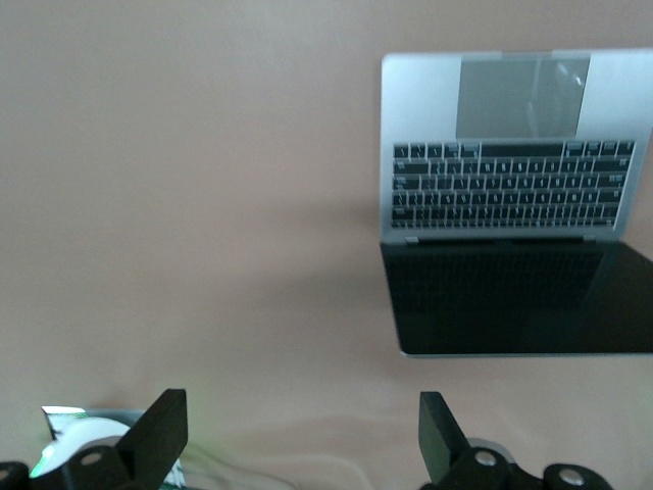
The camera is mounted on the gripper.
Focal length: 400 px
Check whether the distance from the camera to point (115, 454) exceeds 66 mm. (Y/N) Y
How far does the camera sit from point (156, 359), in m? It's 0.569 m away.
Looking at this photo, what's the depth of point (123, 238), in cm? Close to 50.1 cm.
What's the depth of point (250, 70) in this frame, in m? Close to 0.426 m.
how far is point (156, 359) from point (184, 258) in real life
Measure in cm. About 17.1 cm.
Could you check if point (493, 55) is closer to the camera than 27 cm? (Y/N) N
